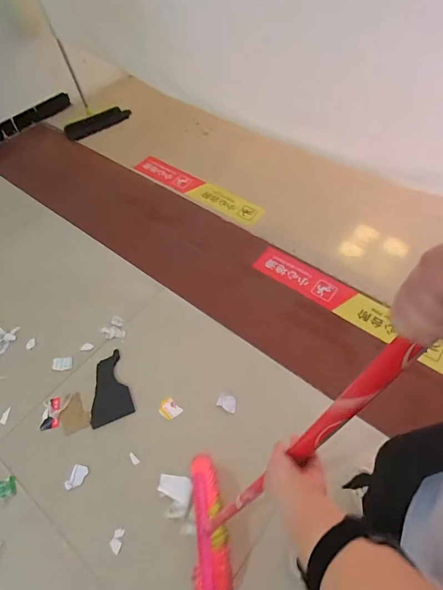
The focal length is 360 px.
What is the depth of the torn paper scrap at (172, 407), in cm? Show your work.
Opposite edges: (161, 402), (177, 417)
True size: about 7.1 cm
Apparent size = sqrt((177 - 161)^2 + (417 - 402)^2) = 22 px
Depth = focal length * true size / apparent size = 360 * 7.1 / 22 = 116.2 cm
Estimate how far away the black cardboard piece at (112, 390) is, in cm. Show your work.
Opposite edges: (99, 361), (116, 421)
True size: about 20.9 cm
Apparent size = sqrt((116 - 99)^2 + (421 - 361)^2) = 62 px
Depth = focal length * true size / apparent size = 360 * 20.9 / 62 = 121.4 cm
